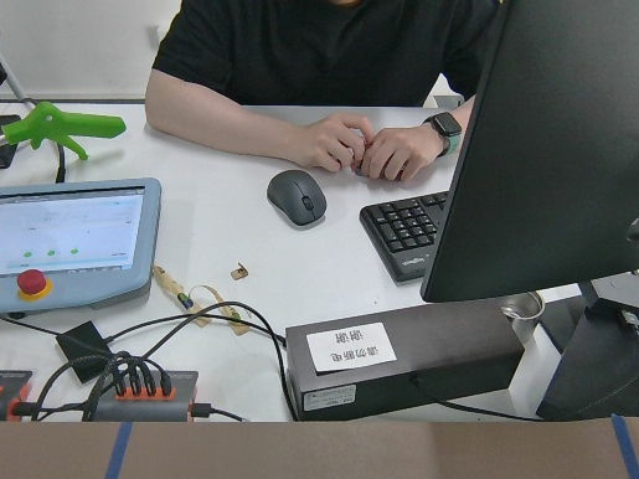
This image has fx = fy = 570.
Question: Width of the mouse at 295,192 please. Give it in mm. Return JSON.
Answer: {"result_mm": 63}

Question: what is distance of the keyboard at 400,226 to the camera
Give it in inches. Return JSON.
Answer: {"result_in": 30.1}

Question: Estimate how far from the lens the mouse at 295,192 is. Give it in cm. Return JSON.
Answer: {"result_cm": 79.2}

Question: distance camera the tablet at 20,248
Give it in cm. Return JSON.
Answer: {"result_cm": 70.6}

